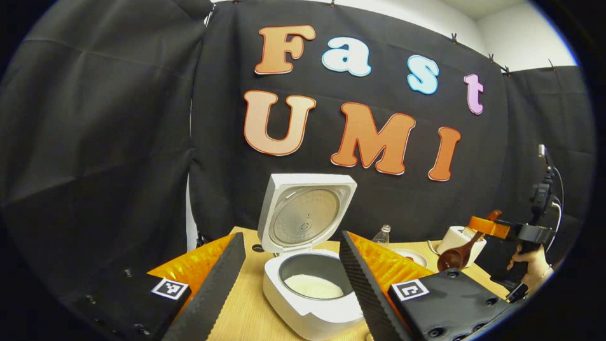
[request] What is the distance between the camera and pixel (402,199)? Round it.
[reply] Approximately 0.90 metres.
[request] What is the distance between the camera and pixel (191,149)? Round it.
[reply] Approximately 0.91 metres.
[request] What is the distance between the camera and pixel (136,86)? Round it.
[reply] Approximately 0.46 metres.
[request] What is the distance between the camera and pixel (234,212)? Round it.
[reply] Approximately 1.04 metres.
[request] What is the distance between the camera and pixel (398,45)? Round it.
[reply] Approximately 0.75 metres.
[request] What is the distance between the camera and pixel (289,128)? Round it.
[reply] Approximately 0.86 metres.
